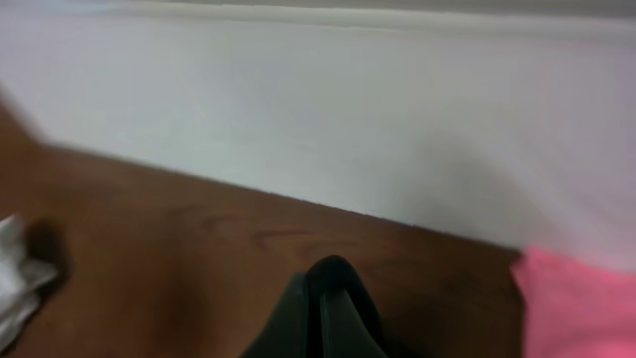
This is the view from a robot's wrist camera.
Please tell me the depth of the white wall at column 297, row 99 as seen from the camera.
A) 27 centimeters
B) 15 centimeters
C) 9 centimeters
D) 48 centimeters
D) 48 centimeters
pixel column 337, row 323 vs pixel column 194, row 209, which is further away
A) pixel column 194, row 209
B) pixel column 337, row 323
A) pixel column 194, row 209
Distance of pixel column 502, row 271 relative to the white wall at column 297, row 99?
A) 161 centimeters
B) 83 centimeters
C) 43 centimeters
C) 43 centimeters
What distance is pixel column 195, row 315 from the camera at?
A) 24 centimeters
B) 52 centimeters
B) 52 centimeters
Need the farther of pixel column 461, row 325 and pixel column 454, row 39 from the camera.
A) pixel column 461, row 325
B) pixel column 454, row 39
A) pixel column 461, row 325
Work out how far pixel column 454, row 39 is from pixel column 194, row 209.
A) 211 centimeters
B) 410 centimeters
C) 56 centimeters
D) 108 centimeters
C) 56 centimeters
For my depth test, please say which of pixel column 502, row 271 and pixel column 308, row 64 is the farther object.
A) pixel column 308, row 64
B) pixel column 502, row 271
B) pixel column 502, row 271
